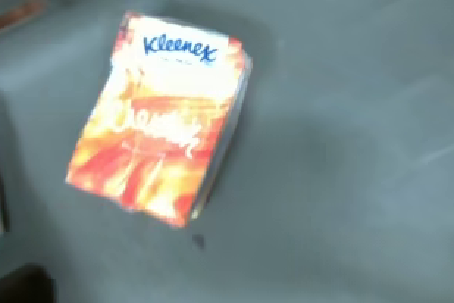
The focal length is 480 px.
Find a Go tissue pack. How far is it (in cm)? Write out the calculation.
Position in the image: (157, 133)
Edges: (127, 209), (195, 28)
Apparent size = √((195 − 127)² + (209 − 28)²) = 193 px
Actual size ≈ 7.4 cm
Distance = focal length × actual size ÷ apparent size = 480 × 7.4 ÷ 193 = 18.4 cm
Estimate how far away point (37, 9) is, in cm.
20.0
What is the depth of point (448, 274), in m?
0.212
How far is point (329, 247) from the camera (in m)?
0.212
